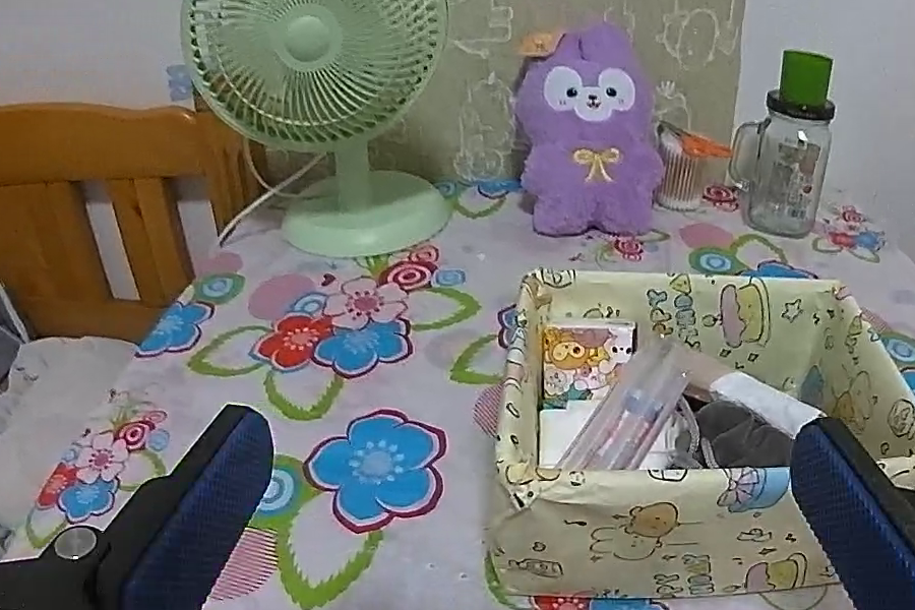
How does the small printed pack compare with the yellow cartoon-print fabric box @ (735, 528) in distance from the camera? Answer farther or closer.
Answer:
farther
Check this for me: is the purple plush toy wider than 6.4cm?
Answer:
yes
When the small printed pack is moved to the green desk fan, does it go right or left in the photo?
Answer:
left
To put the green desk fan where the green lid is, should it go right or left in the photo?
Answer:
right
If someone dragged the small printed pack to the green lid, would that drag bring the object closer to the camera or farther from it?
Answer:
farther
